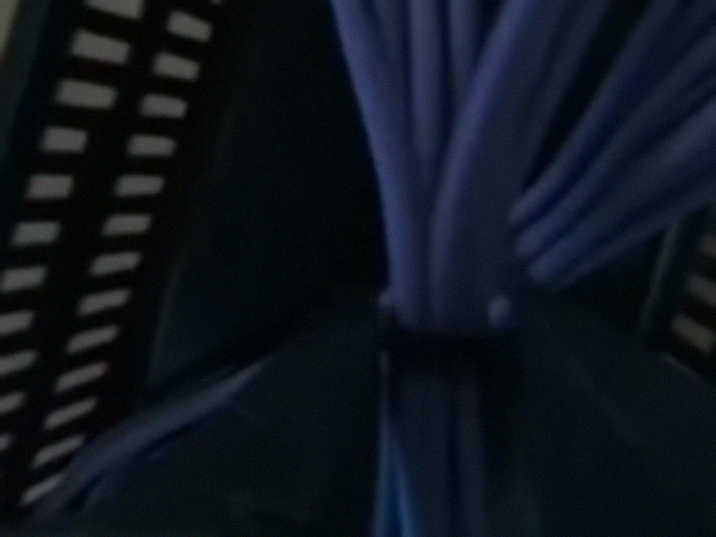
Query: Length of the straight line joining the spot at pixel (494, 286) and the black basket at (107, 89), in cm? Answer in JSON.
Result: {"estimate_cm": 6.9}
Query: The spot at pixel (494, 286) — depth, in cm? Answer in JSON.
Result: {"estimate_cm": 10.2}
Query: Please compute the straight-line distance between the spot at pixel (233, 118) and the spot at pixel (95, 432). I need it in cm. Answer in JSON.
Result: {"estimate_cm": 6.0}
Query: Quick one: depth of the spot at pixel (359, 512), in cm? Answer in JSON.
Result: {"estimate_cm": 7.7}
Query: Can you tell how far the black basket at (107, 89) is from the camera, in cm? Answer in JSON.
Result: {"estimate_cm": 13.8}
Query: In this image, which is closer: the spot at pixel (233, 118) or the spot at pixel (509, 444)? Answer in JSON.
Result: {"estimate": "spot at pixel (509, 444)"}
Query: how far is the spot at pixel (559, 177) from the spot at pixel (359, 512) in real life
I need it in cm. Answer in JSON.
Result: {"estimate_cm": 5.6}
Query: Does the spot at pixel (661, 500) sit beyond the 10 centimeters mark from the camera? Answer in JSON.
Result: {"estimate": false}
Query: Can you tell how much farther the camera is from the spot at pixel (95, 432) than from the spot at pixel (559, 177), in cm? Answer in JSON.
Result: {"estimate_cm": 5.1}
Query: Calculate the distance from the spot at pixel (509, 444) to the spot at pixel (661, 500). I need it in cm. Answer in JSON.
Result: {"estimate_cm": 3.8}
